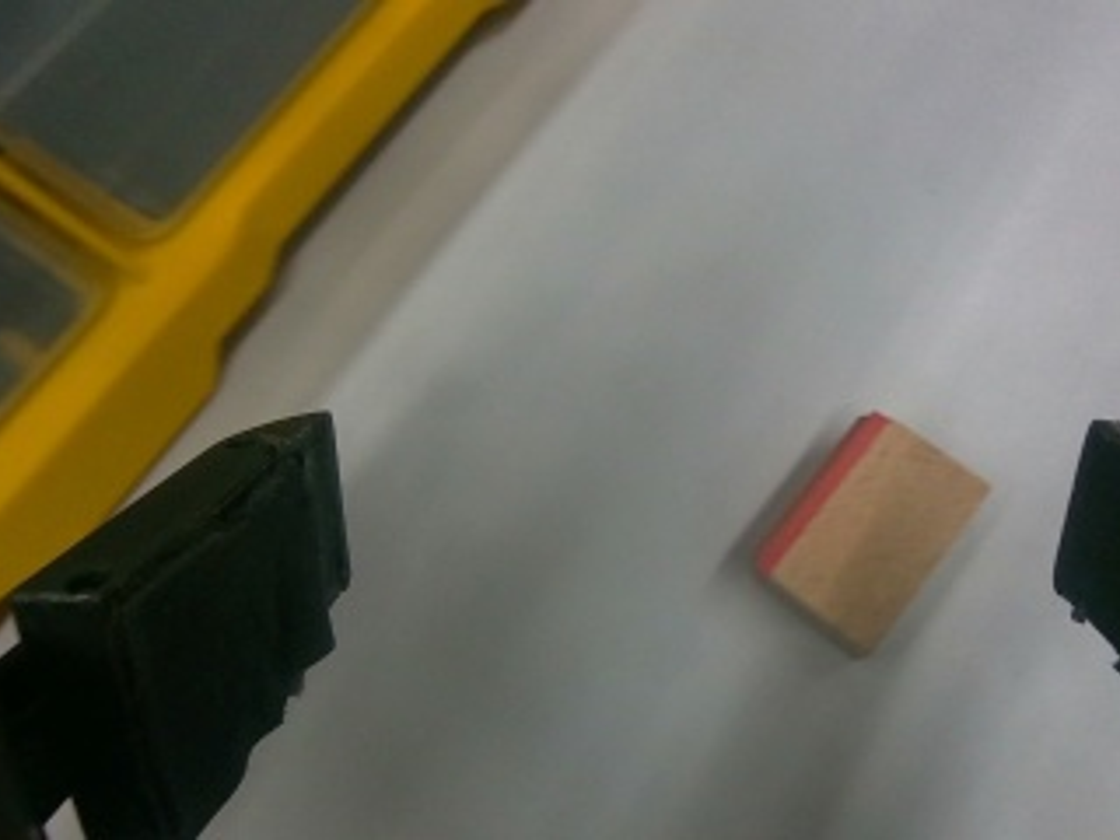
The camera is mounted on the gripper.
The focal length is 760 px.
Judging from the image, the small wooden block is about 3.5 centimetres long.
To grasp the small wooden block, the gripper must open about 2.3 centimetres.
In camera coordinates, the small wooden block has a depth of 12.6 centimetres.
